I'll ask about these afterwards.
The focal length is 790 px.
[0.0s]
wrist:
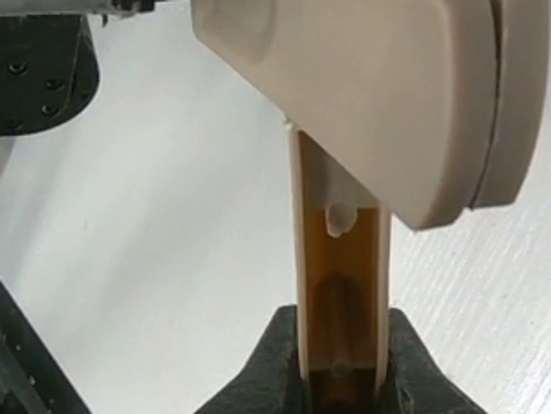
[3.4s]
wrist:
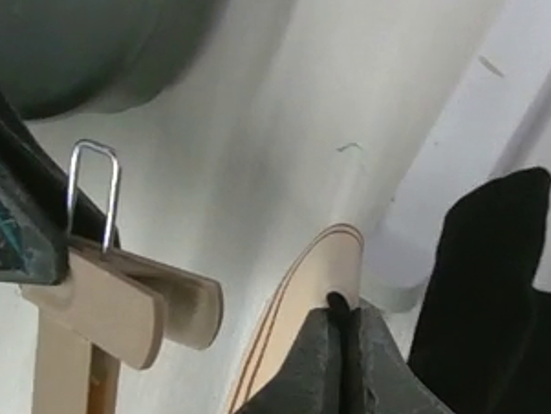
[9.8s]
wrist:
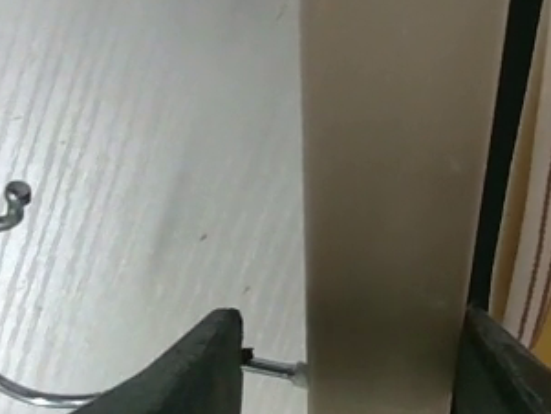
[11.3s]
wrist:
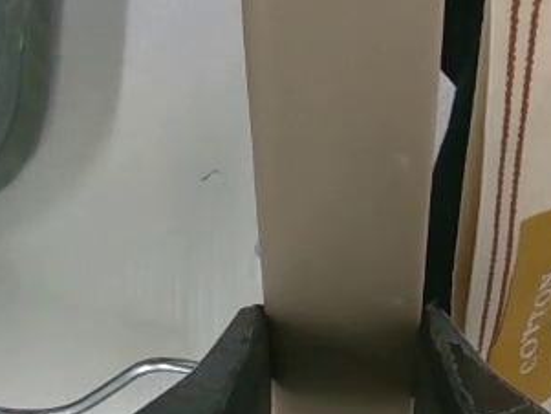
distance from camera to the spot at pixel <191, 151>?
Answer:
380 mm
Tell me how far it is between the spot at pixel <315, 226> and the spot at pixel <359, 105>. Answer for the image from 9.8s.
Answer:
22 mm
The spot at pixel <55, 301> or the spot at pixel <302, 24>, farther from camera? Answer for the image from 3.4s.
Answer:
The spot at pixel <302, 24>
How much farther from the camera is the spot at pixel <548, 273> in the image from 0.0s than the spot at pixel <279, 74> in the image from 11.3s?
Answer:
154 mm
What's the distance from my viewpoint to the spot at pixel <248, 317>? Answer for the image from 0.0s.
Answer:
371 mm
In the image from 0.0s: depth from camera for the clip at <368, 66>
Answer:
69 mm
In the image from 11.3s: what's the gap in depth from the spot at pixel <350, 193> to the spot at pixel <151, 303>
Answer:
251 mm
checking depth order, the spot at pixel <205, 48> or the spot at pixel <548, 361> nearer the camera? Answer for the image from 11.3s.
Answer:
The spot at pixel <548, 361>
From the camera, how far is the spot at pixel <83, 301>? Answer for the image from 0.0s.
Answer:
475 mm
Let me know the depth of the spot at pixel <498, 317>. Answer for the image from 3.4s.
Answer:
189 mm
